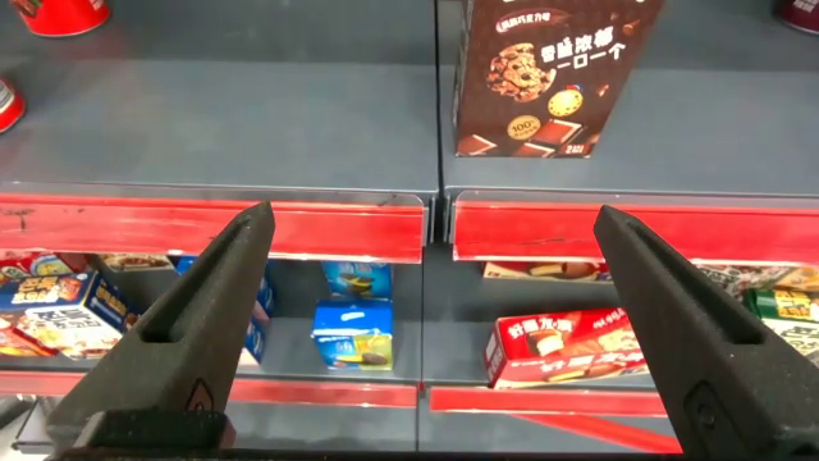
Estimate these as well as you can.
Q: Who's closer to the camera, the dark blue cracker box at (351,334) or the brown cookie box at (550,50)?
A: It looks like the brown cookie box is nearer.
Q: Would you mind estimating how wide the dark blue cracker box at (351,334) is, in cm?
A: roughly 9 cm
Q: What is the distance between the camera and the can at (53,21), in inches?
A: Depth: 14 in.
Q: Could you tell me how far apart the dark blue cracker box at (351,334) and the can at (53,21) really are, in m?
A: Around 0.40 m, point to point.
